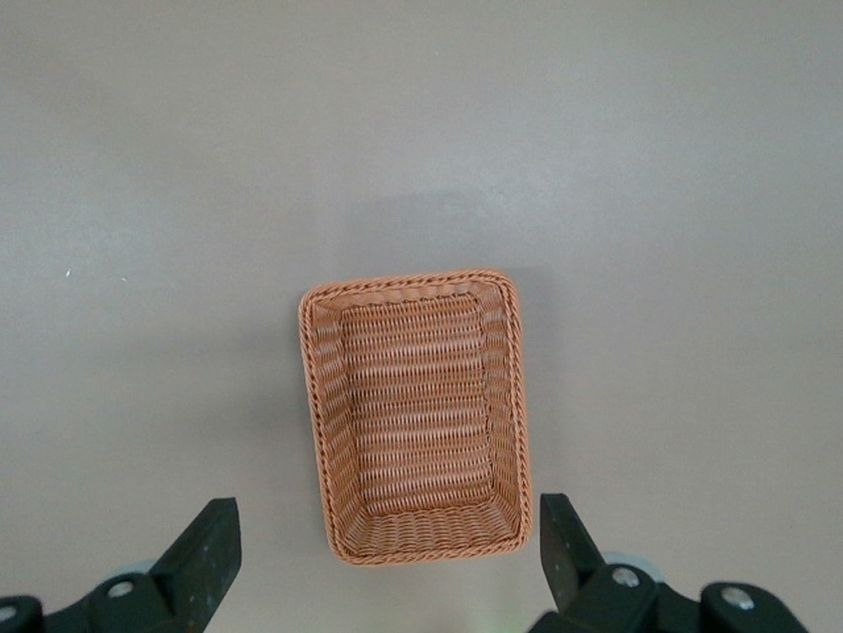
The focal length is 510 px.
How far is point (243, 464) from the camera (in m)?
0.654
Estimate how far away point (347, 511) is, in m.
0.625
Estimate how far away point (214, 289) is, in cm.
62.3
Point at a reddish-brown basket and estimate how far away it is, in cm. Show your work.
Pixel: (414, 369)
Edges: (405, 277), (431, 559)
Apparent size = sqrt((431 - 405)^2 + (559 - 277)^2) = 283 px
Physical size ≈ 33.1 cm
Distance from the camera = focal length * physical size / apparent size = 510 * 33.1 / 283 = 59.7 cm
